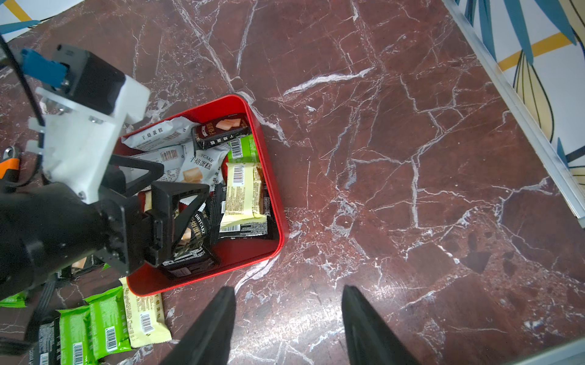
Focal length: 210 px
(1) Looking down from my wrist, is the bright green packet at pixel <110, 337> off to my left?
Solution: yep
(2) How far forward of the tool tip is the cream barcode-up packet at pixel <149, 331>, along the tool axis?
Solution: Approximately 3.7 inches.
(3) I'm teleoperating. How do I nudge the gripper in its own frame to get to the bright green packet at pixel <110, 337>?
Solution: Move 9.3 inches left, 8.3 inches down and 3.6 inches forward.
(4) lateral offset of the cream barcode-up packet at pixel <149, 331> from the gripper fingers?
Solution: 7.2 inches left, more or less.
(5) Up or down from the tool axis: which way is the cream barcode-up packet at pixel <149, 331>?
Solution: You'd move down.
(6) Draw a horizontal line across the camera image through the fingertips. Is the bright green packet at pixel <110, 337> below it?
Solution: Yep.
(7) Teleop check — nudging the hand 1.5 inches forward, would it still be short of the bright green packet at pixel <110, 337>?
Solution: yep
